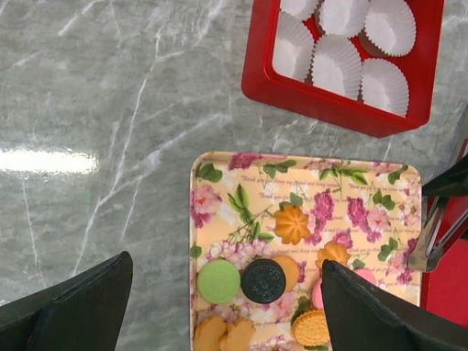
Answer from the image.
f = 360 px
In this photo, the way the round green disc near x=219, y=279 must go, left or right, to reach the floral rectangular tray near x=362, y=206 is right.
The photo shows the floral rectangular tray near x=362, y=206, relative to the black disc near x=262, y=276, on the right.
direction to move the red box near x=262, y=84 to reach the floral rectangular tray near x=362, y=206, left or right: right
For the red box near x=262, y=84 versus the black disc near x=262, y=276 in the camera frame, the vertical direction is up.
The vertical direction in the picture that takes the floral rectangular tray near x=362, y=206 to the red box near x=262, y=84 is up.
